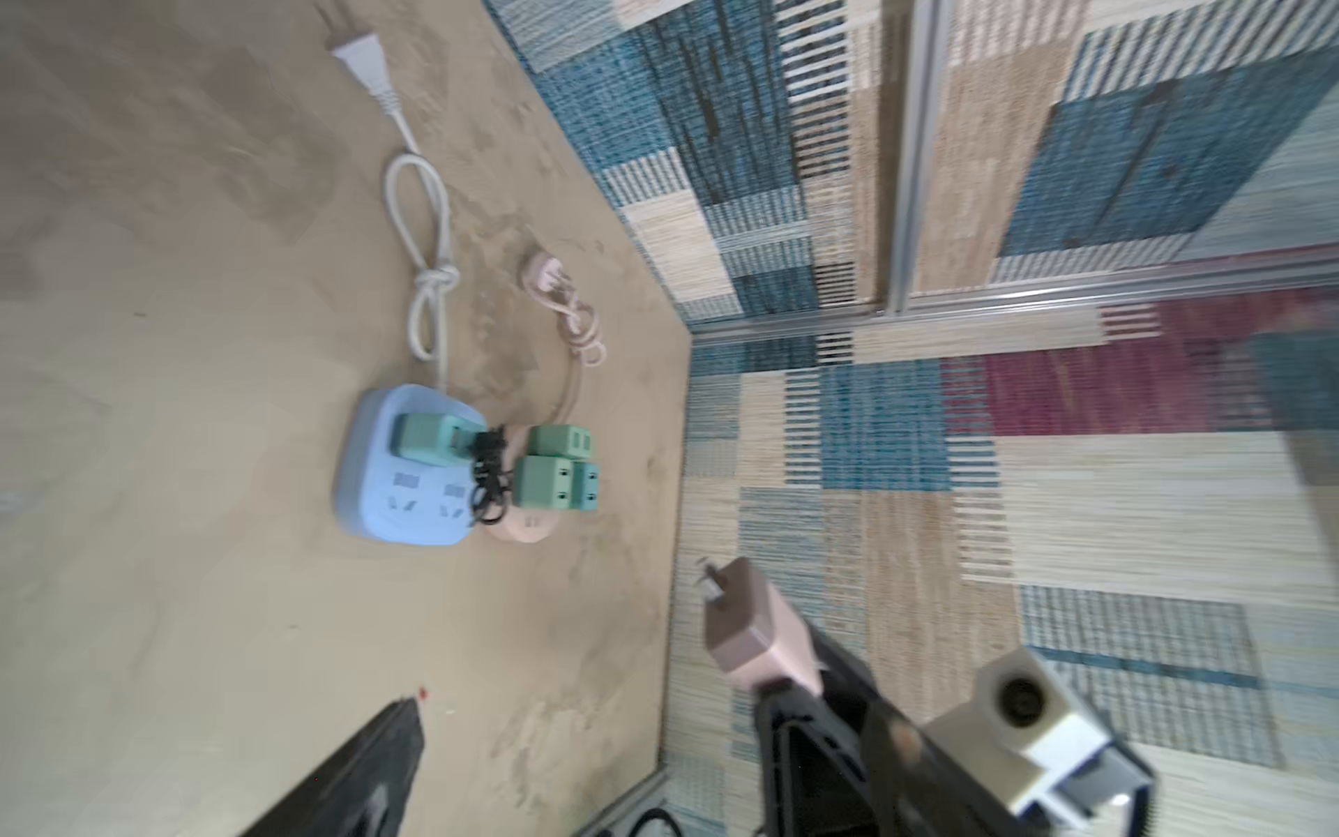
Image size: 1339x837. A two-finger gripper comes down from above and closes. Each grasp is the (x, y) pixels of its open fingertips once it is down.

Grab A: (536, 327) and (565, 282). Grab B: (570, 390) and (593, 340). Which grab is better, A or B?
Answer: A

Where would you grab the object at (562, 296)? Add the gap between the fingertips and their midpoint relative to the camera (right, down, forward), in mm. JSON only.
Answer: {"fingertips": [[570, 368], [587, 299]], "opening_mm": 89, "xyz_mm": [-73, -77, 535]}

